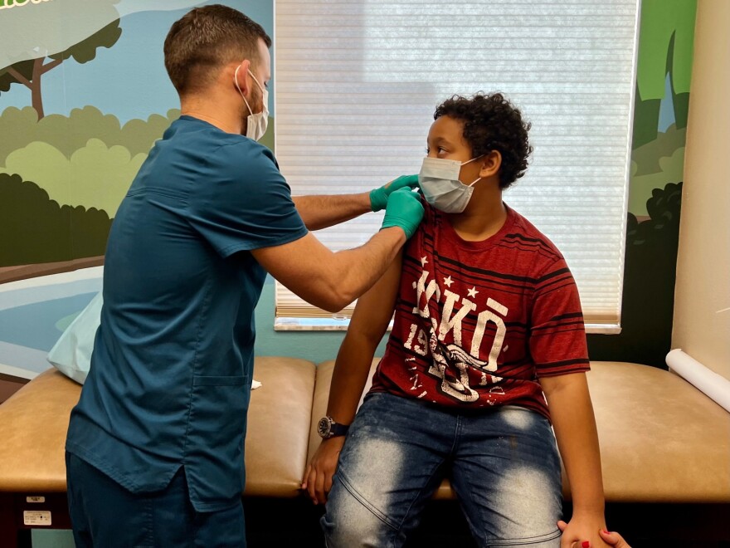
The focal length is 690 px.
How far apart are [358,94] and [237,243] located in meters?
1.39

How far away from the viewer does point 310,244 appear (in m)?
1.37

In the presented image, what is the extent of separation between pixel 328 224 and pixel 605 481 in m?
1.01

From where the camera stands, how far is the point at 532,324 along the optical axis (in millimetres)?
1654

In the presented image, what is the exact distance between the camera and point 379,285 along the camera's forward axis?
1.77 metres

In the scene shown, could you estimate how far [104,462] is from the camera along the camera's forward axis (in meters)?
1.30

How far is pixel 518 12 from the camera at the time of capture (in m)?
2.50

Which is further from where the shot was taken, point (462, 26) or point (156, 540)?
point (462, 26)

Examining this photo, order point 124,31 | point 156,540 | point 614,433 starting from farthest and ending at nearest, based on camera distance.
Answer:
point 124,31
point 614,433
point 156,540

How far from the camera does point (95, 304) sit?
2.32 m

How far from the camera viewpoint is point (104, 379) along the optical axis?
135cm

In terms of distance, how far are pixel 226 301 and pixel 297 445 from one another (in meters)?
0.66

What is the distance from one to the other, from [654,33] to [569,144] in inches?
19.1

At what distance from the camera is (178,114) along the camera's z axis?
2.50 meters

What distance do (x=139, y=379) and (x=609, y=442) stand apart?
4.14 feet

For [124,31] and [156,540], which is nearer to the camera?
[156,540]

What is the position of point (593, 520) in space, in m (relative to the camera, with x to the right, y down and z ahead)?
(0.50, 0.53, 1.50)

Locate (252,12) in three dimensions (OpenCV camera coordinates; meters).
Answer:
(-0.40, -0.93, 2.47)

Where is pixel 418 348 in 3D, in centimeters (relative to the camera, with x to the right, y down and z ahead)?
(13, 19, 173)

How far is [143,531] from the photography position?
4.32ft

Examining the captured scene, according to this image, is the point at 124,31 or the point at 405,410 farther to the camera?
the point at 124,31

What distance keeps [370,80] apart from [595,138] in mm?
861

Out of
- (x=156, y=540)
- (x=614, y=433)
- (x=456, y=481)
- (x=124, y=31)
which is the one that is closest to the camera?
(x=156, y=540)
